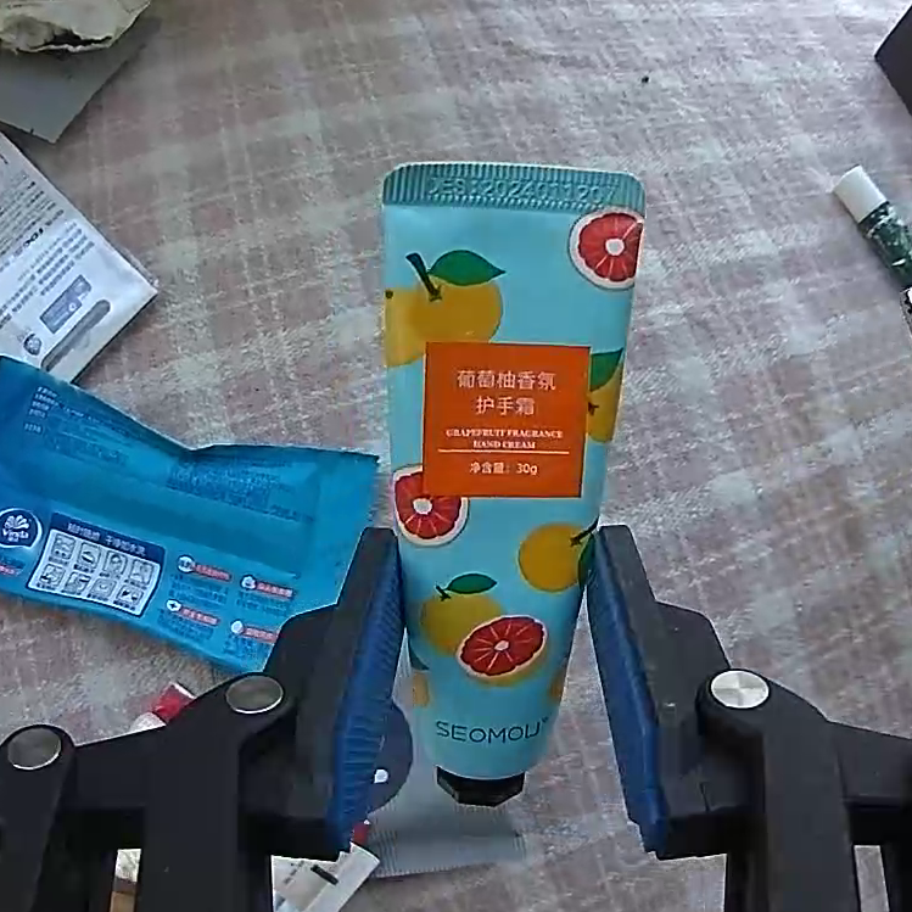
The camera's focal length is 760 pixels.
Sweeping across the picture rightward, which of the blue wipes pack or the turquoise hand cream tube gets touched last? the turquoise hand cream tube
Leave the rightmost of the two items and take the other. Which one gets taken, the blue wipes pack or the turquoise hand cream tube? the blue wipes pack
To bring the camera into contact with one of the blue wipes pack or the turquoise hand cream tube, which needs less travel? the turquoise hand cream tube
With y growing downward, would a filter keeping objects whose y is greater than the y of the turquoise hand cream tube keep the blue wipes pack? yes
